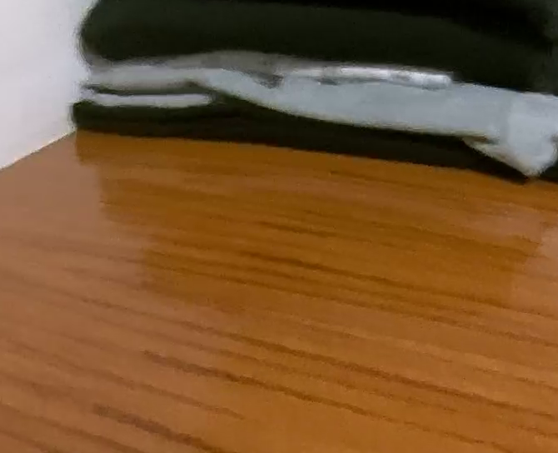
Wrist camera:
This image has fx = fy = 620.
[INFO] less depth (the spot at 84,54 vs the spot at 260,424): the spot at 260,424
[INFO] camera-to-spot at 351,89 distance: 365 mm
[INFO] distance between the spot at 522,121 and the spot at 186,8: 224 mm
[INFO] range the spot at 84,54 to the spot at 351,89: 204 mm
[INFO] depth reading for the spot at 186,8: 396 mm
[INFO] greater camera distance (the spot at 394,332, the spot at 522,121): the spot at 522,121
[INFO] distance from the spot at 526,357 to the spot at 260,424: 90 mm
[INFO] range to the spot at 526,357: 188 mm
